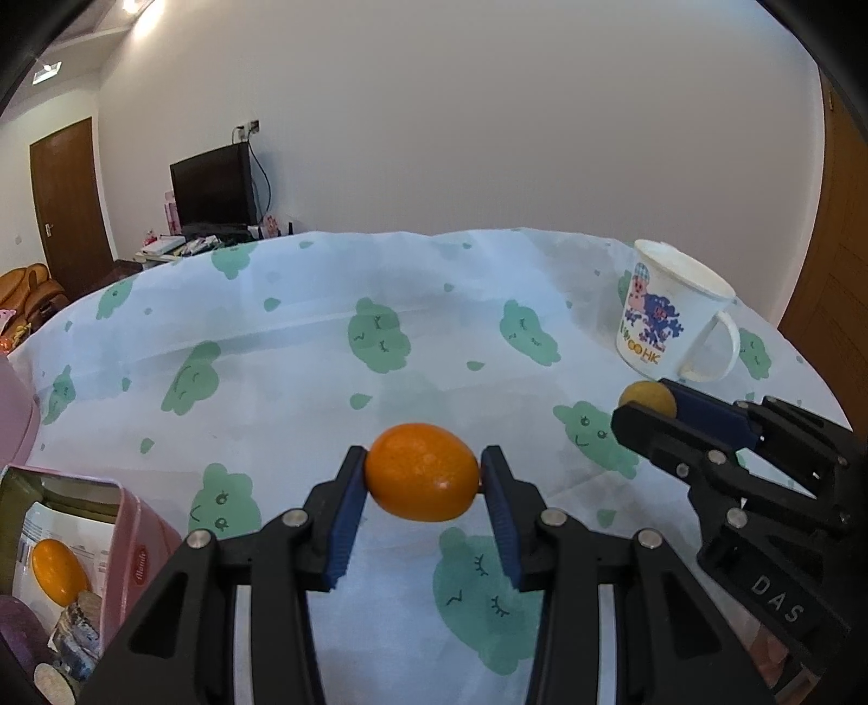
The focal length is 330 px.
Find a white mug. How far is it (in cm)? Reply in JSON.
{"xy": [676, 299], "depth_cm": 18.5}
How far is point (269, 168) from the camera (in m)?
1.25
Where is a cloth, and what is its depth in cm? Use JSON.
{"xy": [218, 383], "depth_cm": 20.2}
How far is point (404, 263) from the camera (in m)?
0.26
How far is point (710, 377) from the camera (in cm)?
19.2
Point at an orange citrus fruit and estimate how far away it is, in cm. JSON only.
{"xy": [420, 470], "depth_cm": 10.0}
